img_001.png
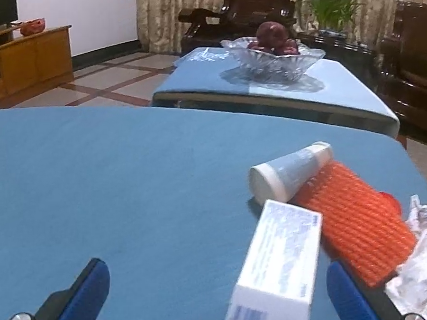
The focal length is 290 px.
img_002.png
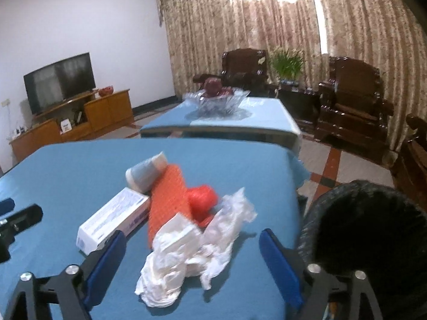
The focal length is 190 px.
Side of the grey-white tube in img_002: left.
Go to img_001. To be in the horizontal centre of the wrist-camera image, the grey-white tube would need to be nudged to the left.
